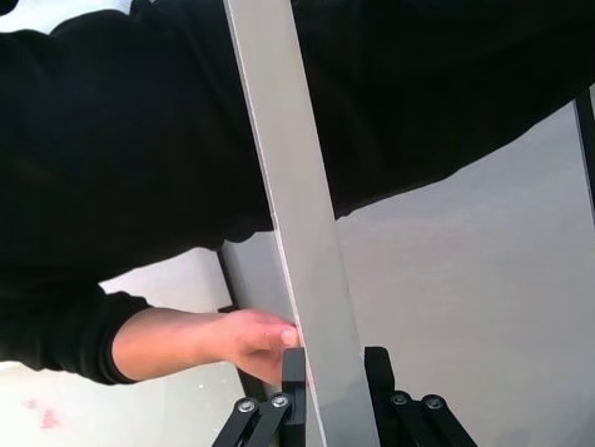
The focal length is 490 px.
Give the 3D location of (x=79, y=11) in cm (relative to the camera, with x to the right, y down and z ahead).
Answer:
(-52.6, -51.1, 119.3)

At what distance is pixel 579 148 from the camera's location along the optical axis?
140.8 centimetres

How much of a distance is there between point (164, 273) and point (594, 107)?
1.28m

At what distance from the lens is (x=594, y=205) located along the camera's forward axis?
4.693 feet

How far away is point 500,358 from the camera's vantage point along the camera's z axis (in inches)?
57.62

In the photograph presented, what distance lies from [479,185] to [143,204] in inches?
43.49

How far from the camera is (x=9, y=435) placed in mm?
1286

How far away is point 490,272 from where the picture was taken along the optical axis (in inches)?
56.09

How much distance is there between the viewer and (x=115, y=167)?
0.49 m

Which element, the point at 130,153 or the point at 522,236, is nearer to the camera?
the point at 130,153

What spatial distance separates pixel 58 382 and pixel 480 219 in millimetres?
1237

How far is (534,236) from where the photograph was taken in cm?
142.4

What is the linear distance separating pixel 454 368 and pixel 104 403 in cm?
99.8

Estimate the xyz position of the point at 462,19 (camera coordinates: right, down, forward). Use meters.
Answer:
(0.162, -0.199, 0.478)

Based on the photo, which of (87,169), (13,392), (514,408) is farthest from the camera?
(514,408)

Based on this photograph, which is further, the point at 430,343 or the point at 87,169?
the point at 430,343

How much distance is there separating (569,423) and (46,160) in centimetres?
166.7

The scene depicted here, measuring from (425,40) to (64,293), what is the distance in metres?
0.47

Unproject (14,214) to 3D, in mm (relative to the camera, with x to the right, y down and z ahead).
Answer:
(-281, -9, 488)

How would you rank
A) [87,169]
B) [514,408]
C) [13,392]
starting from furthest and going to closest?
[514,408] > [13,392] > [87,169]

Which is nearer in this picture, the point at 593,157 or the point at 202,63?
the point at 202,63

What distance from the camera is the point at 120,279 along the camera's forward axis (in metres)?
1.30

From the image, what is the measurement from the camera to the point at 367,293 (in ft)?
4.58
